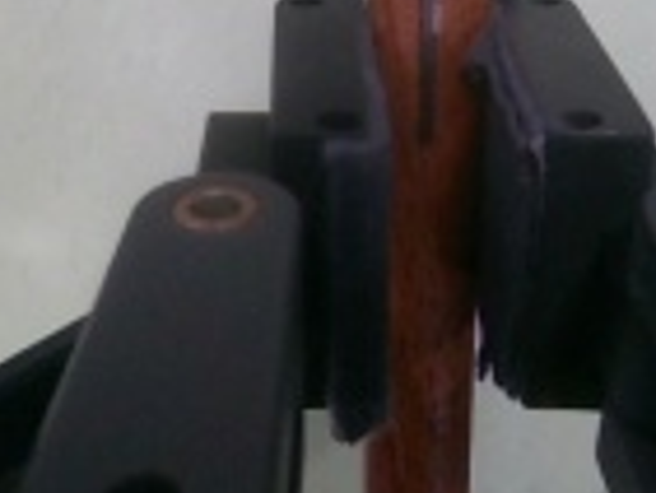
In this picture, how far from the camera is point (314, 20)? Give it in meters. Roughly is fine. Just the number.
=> 0.11
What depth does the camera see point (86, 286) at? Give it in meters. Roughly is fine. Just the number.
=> 0.14
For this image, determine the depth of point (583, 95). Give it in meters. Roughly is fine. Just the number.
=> 0.09
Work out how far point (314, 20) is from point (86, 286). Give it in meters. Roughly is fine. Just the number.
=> 0.05
